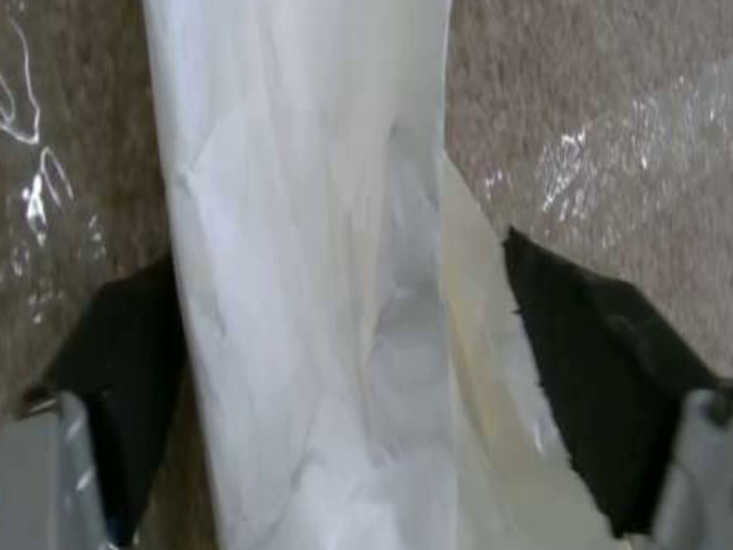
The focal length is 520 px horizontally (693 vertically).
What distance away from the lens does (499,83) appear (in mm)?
175

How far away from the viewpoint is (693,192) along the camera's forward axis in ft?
0.794

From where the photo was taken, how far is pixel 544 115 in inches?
7.37

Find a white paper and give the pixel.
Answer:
[312, 316]

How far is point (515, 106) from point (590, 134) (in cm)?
4.1

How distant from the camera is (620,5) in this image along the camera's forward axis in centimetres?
21.2

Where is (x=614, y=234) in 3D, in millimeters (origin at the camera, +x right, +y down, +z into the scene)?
(95, -12, 212)

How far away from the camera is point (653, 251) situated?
227 mm

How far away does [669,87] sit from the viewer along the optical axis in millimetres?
231

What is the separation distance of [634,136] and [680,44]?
0.045m

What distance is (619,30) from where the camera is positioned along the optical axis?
0.694 feet

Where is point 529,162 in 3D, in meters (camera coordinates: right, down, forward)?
(0.055, -0.029, 0.184)

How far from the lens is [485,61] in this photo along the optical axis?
0.172 meters

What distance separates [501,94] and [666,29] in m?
0.102
